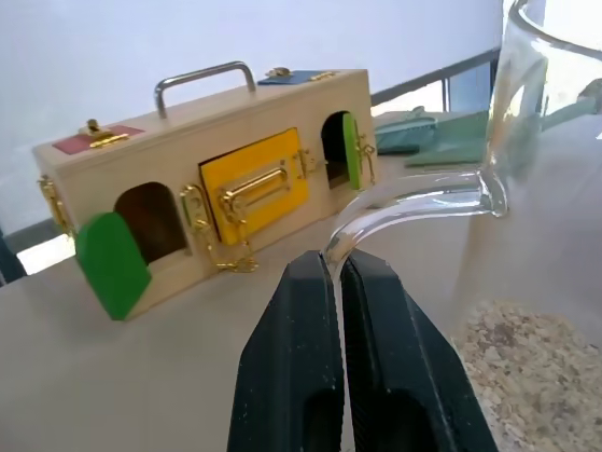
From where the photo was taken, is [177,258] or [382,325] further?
[177,258]

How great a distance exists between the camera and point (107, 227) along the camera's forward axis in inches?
10.91

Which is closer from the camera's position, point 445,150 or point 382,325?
point 382,325

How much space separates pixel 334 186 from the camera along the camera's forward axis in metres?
0.436

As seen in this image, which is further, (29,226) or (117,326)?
(29,226)

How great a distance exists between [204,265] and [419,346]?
0.310 metres

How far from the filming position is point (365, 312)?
0.070 meters

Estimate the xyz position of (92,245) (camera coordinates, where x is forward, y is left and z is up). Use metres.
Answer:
(0.267, 0.134, -0.012)

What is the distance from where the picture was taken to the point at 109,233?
27.8 centimetres

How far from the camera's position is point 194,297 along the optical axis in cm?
34.2

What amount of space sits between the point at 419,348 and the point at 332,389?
0.015 metres

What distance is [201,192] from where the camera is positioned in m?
0.339

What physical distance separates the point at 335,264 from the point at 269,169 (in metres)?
0.288

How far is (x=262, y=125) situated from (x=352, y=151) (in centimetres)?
9.1

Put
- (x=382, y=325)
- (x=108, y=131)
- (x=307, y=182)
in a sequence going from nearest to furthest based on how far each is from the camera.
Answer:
(x=382, y=325) → (x=108, y=131) → (x=307, y=182)

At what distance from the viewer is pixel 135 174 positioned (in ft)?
0.992

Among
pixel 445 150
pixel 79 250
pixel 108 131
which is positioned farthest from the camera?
pixel 445 150

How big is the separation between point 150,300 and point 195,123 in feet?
0.471

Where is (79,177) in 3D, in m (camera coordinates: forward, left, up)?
(0.281, 0.150, 0.033)

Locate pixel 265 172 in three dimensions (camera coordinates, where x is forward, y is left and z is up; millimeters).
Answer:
(369, 31, 47)

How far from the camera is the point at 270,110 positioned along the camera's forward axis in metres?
0.364

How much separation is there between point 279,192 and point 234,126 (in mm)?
72

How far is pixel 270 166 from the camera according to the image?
372 mm
